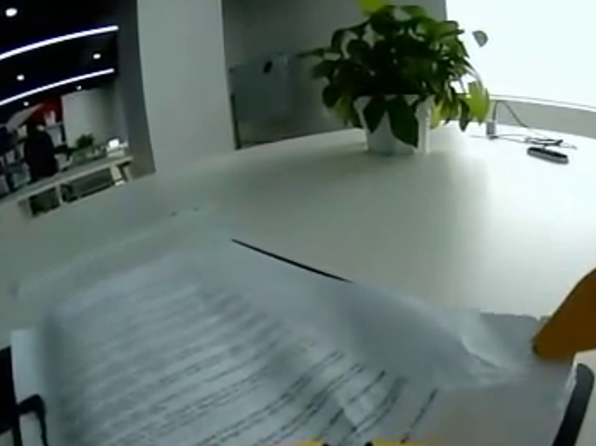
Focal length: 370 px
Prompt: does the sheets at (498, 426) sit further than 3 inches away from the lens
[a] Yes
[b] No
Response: [a]

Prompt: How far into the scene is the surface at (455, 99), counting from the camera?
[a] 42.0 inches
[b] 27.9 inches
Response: [b]

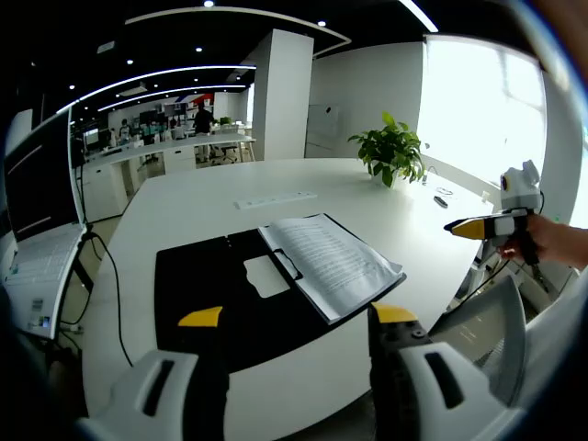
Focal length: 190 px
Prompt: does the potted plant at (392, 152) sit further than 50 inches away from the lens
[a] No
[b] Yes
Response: [a]

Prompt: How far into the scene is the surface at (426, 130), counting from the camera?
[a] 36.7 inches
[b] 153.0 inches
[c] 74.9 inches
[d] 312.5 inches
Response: [c]

